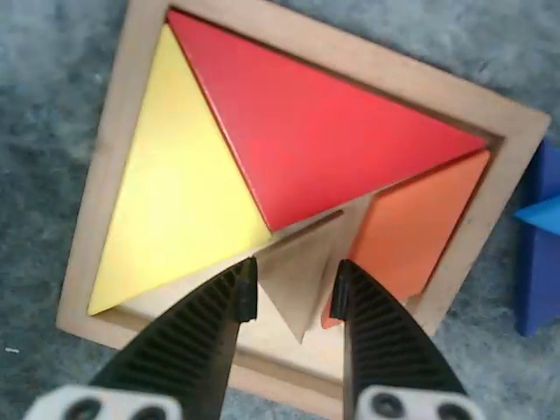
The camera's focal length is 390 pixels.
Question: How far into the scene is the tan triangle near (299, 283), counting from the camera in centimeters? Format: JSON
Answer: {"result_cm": 13}

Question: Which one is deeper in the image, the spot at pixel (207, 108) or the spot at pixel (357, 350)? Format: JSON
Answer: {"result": "spot at pixel (207, 108)"}

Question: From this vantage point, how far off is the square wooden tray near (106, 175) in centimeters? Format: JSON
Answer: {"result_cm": 12}

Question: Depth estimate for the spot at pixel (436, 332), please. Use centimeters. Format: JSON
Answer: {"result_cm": 14}

